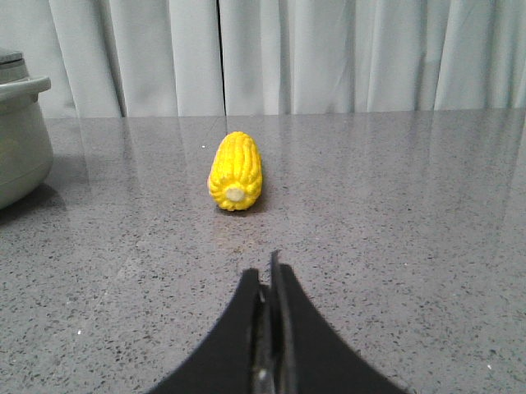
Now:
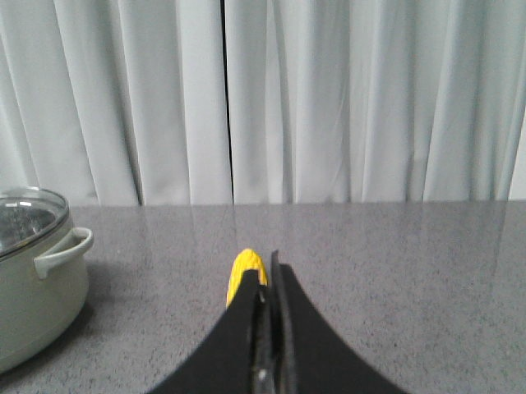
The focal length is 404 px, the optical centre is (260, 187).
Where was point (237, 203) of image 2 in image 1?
[229, 114]
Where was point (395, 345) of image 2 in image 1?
[408, 210]
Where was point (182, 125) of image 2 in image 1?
[166, 22]
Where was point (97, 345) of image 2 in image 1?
[58, 214]
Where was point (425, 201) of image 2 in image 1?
[436, 109]
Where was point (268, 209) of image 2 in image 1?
[263, 118]
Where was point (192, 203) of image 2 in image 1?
[180, 114]
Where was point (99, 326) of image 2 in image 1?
[63, 200]
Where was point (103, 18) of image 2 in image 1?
out of view
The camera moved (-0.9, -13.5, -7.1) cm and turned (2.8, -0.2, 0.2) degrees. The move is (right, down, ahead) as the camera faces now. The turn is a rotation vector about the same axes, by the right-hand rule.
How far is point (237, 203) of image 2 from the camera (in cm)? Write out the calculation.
In image 1: (229, 114)
Lens distortion: small
Without the rotation = (229, 114) rotated by (-2.8, 0.2, -0.2) degrees = (230, 134)
Disparity in y = 134 - 203 = -69 px
Pixels from centre = 134 - 187 = -53 px
Depth = (focal length · move down - pixels from centre · move ahead) / disparity = (404 · (-13.5) - (-53) · (-7.1)) / (-69) = (-5454 - 376.3) / (-69) = -5830.3 / (-69) = 84.5 cm
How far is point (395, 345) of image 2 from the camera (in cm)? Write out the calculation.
In image 1: (408, 210)
Lens distortion: small
Without the rotation = (408, 210) rotated by (-2.8, 0.2, -0.2) degrees = (410, 229)
Disparity in y = 229 - 345 = -116 px
Pixels from centre = 229 - 187 = 42 px
Depth = (focal length · move down - pixels from centre · move ahead) / disparity = (404 · (-13.5) - 42 · (-7.1)) / (-116) = (-5454 - (-298.2)) / (-116) = -5155.8 / (-116) = 44.4 cm
